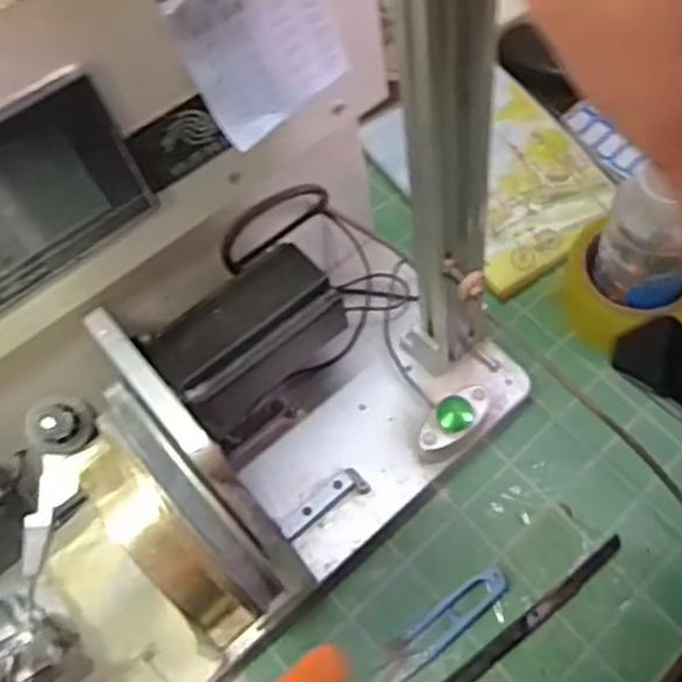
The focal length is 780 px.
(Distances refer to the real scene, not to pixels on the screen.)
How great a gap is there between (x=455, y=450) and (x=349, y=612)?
0.12 meters

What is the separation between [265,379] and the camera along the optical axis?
1.650 ft

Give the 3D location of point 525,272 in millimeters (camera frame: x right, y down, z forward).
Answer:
(143, -53, 586)

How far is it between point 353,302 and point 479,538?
0.19m

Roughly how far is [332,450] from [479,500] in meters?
0.10

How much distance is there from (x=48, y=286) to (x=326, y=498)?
0.23 metres

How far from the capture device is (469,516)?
1.697ft

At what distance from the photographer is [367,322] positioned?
571mm

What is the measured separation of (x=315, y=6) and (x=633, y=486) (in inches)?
14.27

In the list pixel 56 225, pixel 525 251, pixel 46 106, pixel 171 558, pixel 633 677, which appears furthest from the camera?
pixel 525 251

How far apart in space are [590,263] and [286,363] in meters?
0.23

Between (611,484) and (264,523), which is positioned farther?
(611,484)

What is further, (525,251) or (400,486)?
(525,251)

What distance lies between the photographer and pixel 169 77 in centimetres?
33.7

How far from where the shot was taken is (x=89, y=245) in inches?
14.71

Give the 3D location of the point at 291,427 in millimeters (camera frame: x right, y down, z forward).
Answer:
(-32, 58, 540)

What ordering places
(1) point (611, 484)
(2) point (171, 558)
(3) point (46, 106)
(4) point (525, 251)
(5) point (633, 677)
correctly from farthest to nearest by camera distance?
(4) point (525, 251)
(1) point (611, 484)
(5) point (633, 677)
(2) point (171, 558)
(3) point (46, 106)

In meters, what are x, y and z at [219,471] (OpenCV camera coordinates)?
(-0.050, 0.055, 0.342)

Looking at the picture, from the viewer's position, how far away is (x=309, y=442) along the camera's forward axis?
0.53 metres

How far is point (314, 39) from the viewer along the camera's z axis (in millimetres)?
364

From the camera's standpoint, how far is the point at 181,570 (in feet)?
1.14

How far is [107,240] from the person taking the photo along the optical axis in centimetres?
37.8

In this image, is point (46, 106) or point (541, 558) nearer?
point (46, 106)
